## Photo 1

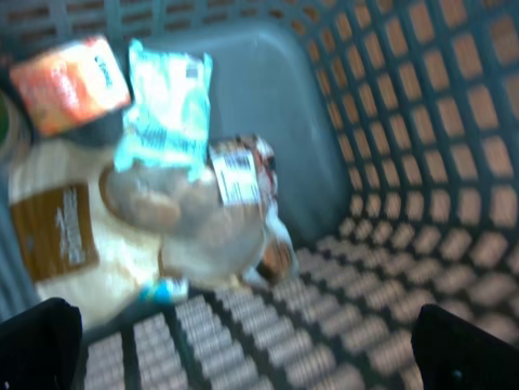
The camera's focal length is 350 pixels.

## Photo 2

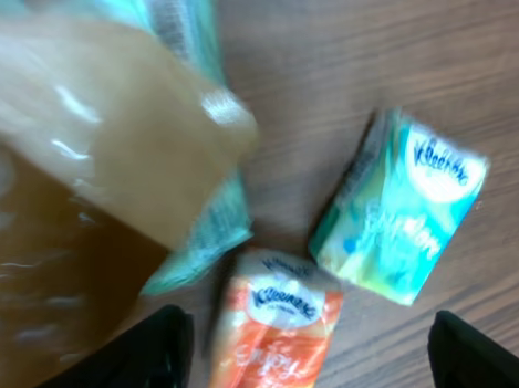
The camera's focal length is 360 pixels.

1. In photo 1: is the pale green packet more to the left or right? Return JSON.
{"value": "left"}
